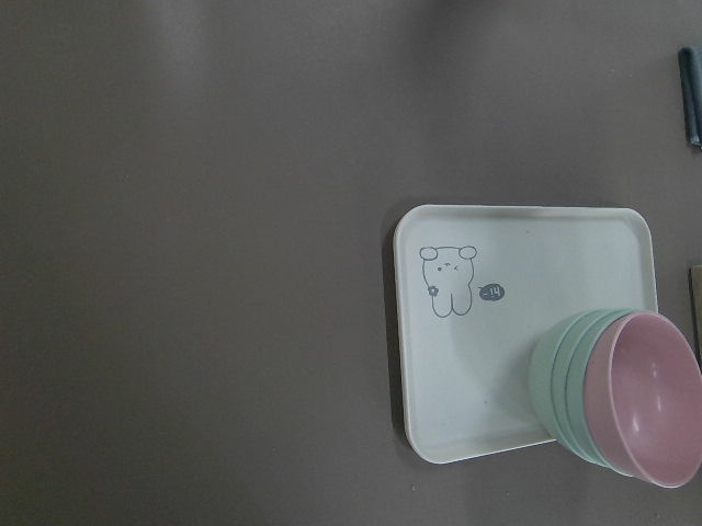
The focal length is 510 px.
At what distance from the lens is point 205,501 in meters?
0.365

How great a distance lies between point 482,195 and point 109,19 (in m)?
0.335

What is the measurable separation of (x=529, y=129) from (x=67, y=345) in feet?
1.451

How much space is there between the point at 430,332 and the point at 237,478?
19.4cm

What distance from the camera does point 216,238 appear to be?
382 millimetres

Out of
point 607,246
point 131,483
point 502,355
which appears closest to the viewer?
point 131,483

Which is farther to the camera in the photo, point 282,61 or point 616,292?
point 616,292

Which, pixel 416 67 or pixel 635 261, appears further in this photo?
pixel 635 261

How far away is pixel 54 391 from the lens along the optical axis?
1.096 ft

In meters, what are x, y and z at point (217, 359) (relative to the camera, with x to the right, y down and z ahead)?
(-0.098, 0.069, 0.375)

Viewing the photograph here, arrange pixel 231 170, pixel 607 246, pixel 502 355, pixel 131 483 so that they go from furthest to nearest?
pixel 607 246 → pixel 502 355 → pixel 231 170 → pixel 131 483

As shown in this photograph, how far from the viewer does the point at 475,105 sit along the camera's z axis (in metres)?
0.481

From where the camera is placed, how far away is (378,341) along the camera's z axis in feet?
1.397

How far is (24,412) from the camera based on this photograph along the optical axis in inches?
12.87

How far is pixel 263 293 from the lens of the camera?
15.44 inches

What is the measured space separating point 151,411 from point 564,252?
40.1 cm

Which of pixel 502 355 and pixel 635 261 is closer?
pixel 502 355

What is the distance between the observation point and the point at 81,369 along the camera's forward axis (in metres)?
0.341

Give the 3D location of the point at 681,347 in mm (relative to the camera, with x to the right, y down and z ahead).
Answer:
(282, 70, 434)

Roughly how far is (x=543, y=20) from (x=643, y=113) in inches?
6.31

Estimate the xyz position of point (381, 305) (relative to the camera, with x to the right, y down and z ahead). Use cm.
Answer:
(2.5, 3.3, 42.9)

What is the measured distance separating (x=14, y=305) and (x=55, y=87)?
150mm

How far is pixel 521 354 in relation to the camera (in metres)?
0.481
